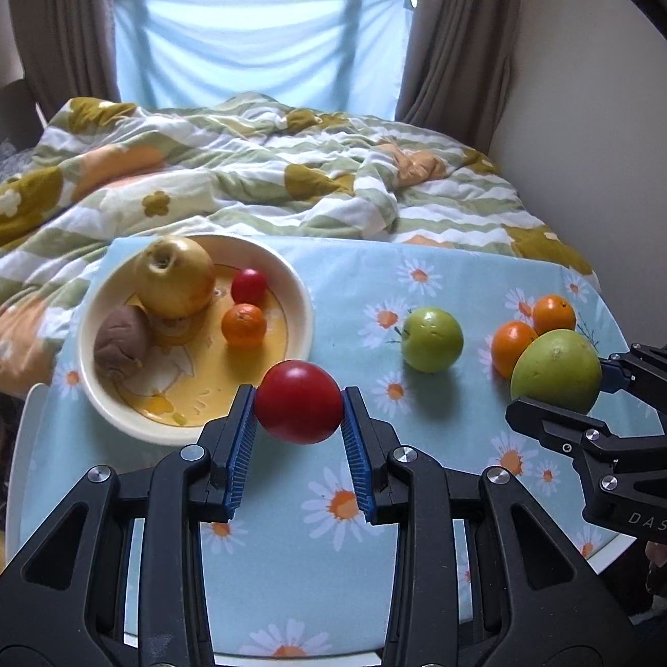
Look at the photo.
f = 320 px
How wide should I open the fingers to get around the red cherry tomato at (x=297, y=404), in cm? 3.2 cm
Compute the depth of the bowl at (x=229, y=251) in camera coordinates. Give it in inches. 11.7 in
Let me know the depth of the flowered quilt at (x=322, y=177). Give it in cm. 68.7 cm
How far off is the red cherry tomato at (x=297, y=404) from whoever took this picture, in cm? 10.4 cm
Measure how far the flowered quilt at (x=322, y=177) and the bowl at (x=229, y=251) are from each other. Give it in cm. 48.4 cm
